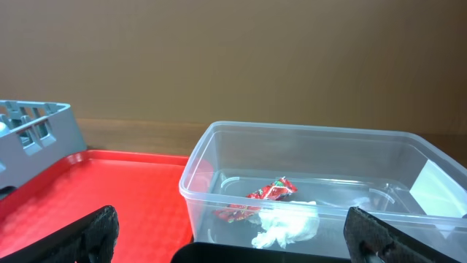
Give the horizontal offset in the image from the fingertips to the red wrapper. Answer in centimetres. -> 7.6 cm right.
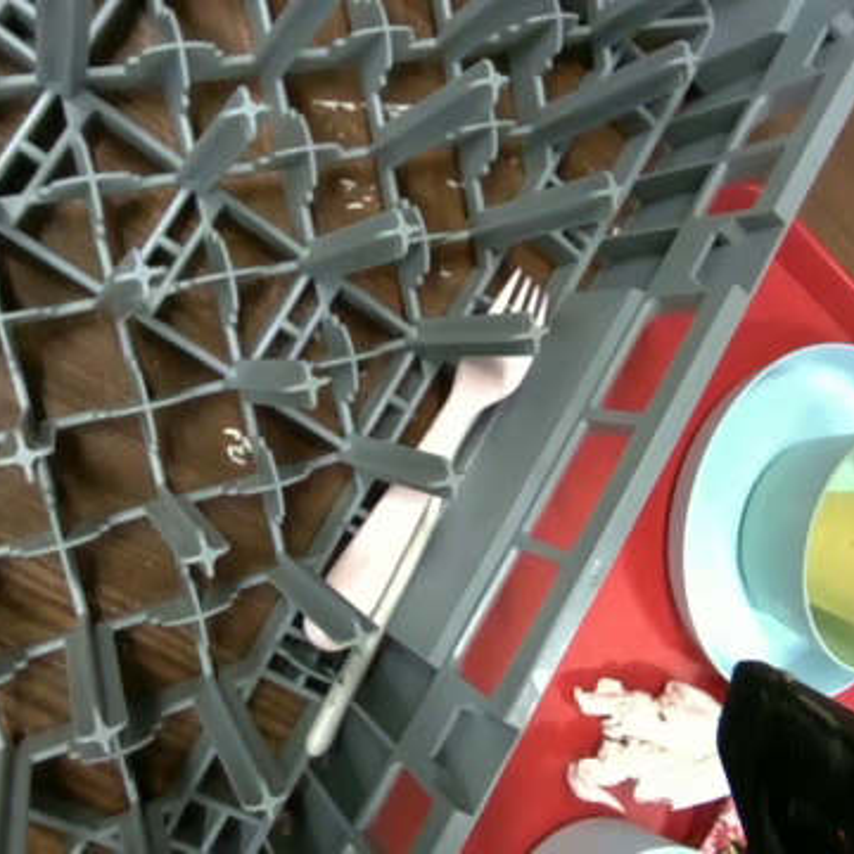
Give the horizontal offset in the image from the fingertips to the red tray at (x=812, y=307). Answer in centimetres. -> 23.9 cm right.
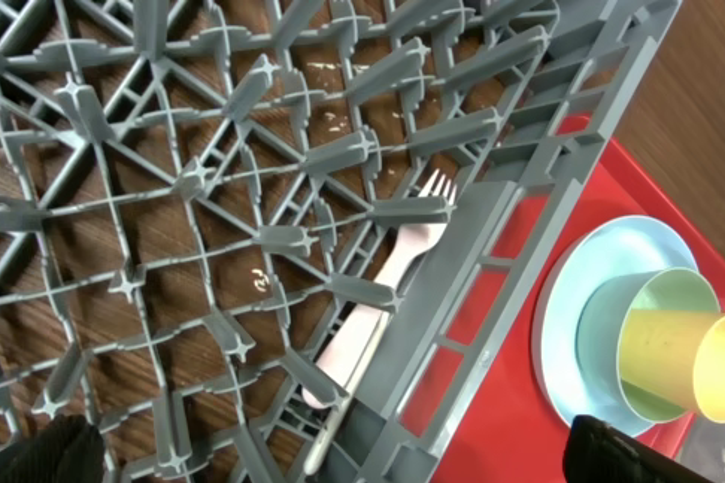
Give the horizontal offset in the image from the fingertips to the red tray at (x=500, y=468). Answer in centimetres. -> 13.1 cm right.
